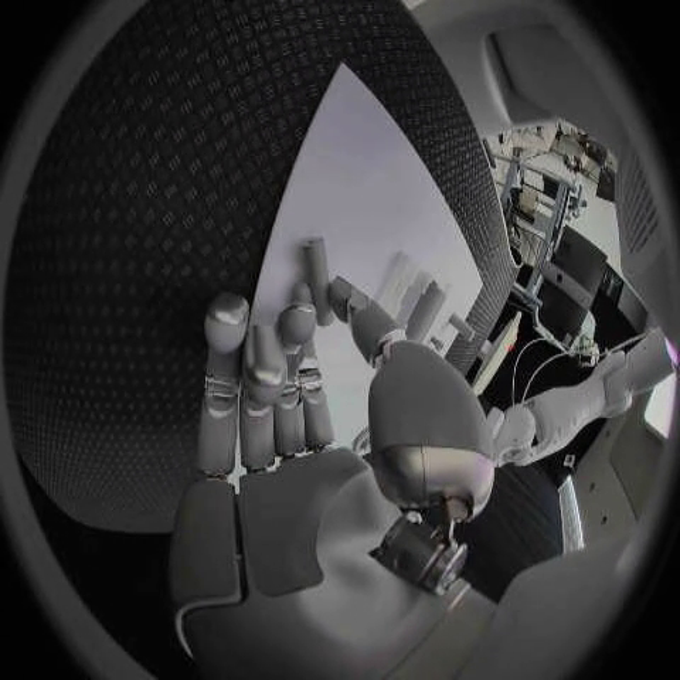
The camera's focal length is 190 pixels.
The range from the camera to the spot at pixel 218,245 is ninety-seven millimetres.
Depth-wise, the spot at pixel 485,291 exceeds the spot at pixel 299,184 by two hundred forty-seven millimetres.
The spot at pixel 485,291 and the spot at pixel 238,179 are four hundred seventy millimetres apart.
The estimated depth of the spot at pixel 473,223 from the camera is two hundred six millimetres.
